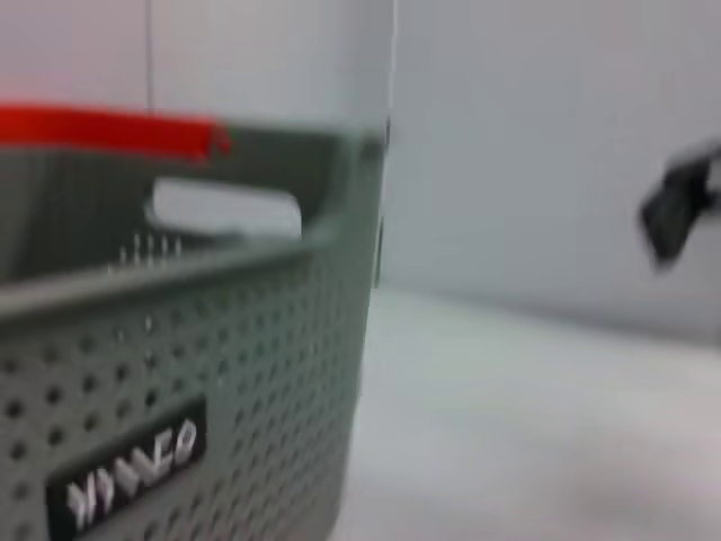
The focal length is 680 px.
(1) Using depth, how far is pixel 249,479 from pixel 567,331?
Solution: 21.9 inches.
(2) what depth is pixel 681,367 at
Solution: 25.7 inches.
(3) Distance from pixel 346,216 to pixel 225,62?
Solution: 13.9 inches.
